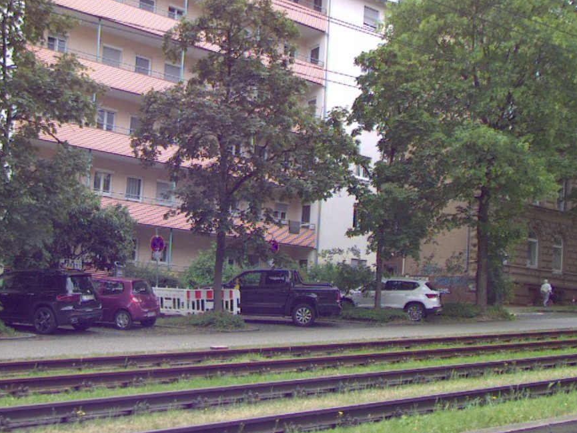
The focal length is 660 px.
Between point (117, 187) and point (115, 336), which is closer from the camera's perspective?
point (115, 336)

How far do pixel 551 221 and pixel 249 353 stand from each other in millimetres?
36549

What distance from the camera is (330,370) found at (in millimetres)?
8725

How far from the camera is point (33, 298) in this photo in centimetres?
1632

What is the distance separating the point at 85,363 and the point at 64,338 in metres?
5.32

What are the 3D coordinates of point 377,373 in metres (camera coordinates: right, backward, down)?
(1.17, -9.25, 2.06)

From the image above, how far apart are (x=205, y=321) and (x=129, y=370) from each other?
11.5 m

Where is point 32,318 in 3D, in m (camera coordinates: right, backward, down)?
(-6.76, -16.43, 2.57)

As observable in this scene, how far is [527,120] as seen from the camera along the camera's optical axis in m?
30.4

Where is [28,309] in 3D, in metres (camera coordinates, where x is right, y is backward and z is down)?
(-6.89, -16.48, 2.36)

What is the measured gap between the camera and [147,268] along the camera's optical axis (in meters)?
25.7

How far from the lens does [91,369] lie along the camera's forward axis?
799 cm

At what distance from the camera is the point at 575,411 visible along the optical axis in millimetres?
6831

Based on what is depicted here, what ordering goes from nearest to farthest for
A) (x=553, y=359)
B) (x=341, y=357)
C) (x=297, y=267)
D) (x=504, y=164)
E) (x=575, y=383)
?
(x=575, y=383)
(x=341, y=357)
(x=553, y=359)
(x=504, y=164)
(x=297, y=267)

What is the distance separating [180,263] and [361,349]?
17.4 meters

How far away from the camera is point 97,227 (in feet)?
76.9

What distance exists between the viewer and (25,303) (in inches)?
642

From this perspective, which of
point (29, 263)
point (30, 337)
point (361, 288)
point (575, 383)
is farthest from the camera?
point (361, 288)

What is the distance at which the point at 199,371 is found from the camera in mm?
9055

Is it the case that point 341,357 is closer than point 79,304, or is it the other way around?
point 341,357

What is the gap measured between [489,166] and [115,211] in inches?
521

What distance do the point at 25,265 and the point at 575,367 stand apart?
17.5 meters

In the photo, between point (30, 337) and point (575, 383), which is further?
point (30, 337)
